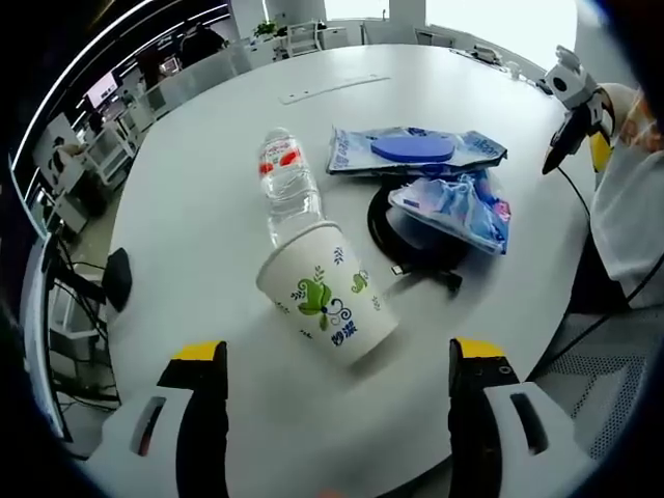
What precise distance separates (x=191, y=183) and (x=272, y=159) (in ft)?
0.63

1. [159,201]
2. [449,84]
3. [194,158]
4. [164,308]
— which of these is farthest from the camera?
[449,84]

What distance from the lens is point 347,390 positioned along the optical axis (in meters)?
0.14

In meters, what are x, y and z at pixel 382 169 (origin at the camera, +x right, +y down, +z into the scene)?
(0.045, -0.078, 0.209)

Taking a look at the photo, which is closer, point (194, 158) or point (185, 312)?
point (185, 312)

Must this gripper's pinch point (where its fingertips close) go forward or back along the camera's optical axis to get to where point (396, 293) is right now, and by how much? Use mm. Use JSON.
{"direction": "forward", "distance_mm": 51}

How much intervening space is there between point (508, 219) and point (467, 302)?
0.11m

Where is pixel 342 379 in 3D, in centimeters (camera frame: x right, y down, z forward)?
(0.4, 10.1, 14.5)

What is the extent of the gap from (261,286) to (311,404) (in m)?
0.10

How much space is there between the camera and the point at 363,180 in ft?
0.79

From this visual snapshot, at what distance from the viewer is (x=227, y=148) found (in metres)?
0.31

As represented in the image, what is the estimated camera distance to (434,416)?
121mm

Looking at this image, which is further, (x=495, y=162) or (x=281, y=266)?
(x=495, y=162)

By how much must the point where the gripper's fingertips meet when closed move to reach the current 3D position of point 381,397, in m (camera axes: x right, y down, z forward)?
(0.035, 0.064, 0.011)

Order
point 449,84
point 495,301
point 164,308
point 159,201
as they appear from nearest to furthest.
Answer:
point 495,301, point 164,308, point 159,201, point 449,84

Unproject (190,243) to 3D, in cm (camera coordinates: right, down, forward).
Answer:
(-17.9, -0.4, 22.2)

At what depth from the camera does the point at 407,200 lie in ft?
0.52

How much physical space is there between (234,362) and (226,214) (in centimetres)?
16.7

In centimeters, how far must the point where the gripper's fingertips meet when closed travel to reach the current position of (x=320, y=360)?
5.0

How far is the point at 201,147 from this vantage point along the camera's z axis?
33.5 cm

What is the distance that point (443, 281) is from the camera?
175 mm

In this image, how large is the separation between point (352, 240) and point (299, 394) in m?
0.14

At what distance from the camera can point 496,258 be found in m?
0.18

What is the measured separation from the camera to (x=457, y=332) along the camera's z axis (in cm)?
15.3

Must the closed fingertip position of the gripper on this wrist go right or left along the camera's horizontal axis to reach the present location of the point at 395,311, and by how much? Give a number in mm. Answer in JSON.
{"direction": "right", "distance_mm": 49}

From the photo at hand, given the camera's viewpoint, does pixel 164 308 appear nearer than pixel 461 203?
No

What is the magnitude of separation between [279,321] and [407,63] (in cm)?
82.5
